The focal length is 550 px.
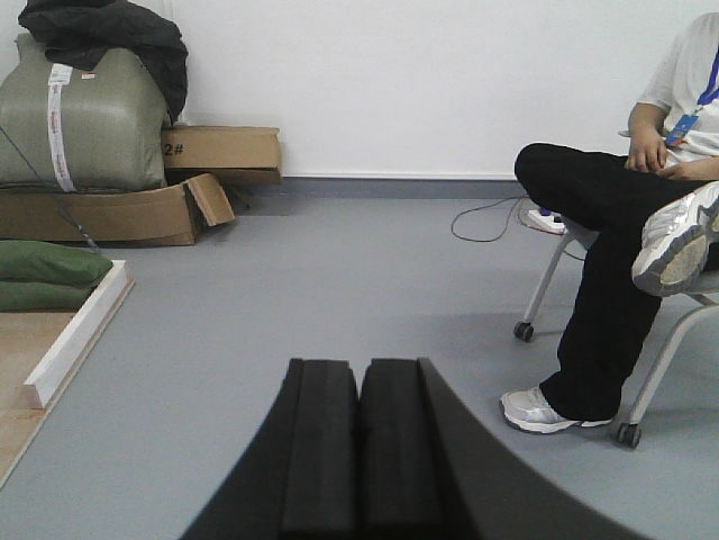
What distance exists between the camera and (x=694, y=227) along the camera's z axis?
99.8cm

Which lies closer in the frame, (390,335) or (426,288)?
(390,335)

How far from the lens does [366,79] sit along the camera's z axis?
8.114 feet

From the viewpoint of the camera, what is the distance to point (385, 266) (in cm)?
211.1

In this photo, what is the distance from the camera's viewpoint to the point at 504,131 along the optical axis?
8.527ft

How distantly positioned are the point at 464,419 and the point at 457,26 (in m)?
2.507

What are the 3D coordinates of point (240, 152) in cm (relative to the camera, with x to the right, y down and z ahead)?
(-49.1, -42.0, 233.2)

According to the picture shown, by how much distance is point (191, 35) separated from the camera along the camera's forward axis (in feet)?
7.811

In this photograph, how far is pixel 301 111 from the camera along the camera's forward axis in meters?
2.542

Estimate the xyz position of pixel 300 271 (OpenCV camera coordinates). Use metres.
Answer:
(-0.215, 0.070, 2.059)

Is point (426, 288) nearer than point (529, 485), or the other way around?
point (529, 485)

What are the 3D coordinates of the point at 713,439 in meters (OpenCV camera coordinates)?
(0.856, 0.449, 1.351)

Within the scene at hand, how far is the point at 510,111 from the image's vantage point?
2553mm

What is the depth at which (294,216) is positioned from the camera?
8.274 ft

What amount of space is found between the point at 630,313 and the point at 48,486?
126.8 cm

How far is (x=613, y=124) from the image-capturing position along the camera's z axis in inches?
101.85

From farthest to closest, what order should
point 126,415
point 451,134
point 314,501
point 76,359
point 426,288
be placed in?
point 451,134 → point 426,288 → point 76,359 → point 126,415 → point 314,501

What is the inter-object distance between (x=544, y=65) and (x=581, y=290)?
5.117ft

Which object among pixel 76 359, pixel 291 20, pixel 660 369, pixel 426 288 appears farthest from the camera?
pixel 291 20

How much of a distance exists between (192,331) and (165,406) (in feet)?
1.078

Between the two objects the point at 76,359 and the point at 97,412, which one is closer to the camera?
the point at 97,412

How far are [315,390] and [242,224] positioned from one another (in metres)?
2.389

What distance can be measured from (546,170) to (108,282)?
134.6 centimetres
